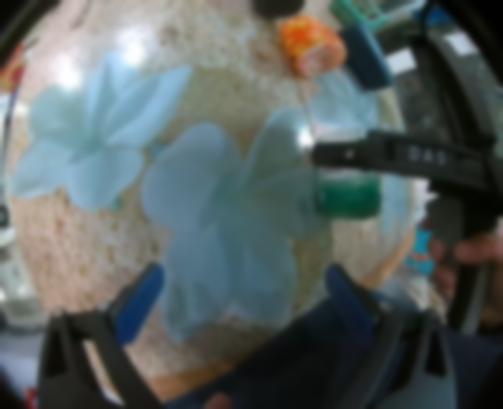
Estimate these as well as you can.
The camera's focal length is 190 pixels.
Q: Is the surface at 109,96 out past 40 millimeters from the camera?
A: Yes
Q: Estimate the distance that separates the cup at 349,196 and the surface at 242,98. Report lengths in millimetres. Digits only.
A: 127
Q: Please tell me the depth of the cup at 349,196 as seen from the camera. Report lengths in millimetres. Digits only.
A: 147
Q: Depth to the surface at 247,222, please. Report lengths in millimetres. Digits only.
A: 163
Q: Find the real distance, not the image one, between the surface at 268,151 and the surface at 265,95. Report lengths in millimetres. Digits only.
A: 58
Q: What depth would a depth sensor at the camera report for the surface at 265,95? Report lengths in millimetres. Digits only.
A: 162
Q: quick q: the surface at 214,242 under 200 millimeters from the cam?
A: Yes
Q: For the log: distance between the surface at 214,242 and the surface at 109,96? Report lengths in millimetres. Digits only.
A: 155
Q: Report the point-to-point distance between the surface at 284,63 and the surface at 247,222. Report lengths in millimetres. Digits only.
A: 180
